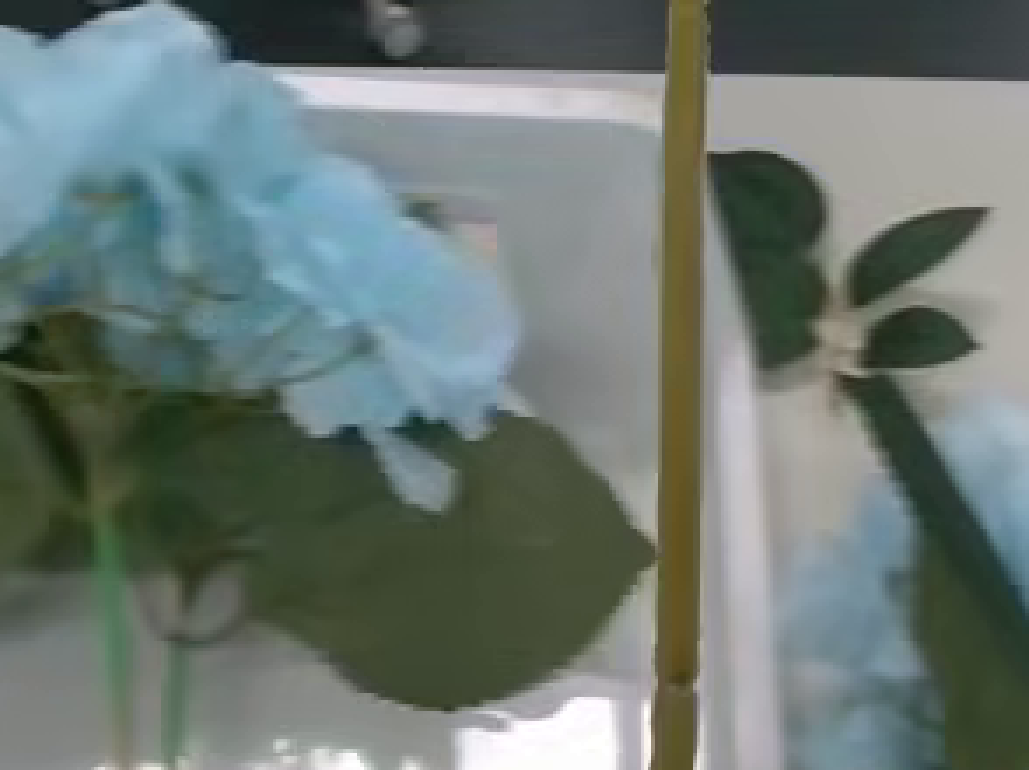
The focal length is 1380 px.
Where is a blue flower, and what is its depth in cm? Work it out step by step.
Location: (201, 218)
Edges: (127, 368), (224, 57)
Size in pixels = sqrt((224 - 127)**2 + (368 - 57)**2) = 326 px
True size ~ 8.0 cm
Depth = focal length * true size / size in pixels = 1380 * 8.0 / 326 = 33.9 cm
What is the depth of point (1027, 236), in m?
0.553
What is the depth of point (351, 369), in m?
0.331
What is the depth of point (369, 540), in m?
0.364
